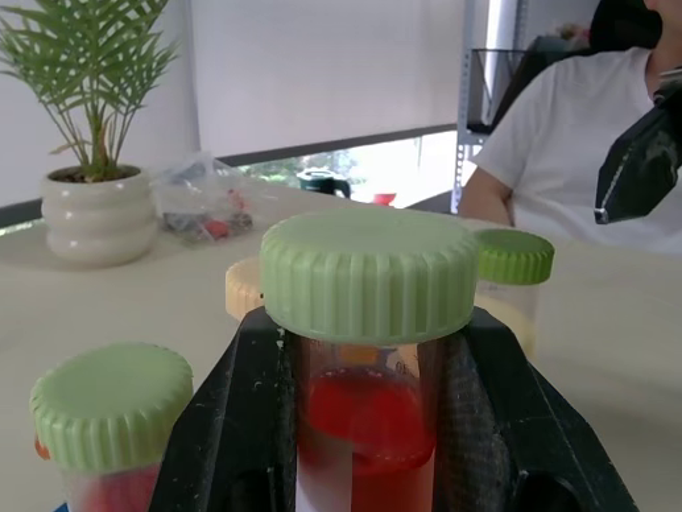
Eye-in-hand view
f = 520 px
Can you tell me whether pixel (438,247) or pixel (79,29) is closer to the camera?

pixel (438,247)

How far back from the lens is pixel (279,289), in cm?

7.4 centimetres

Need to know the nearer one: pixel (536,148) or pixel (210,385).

pixel (210,385)

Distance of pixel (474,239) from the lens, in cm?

7.9 centimetres

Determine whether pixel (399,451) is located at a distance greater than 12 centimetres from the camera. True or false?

false

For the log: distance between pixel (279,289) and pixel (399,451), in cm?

3.3 centimetres

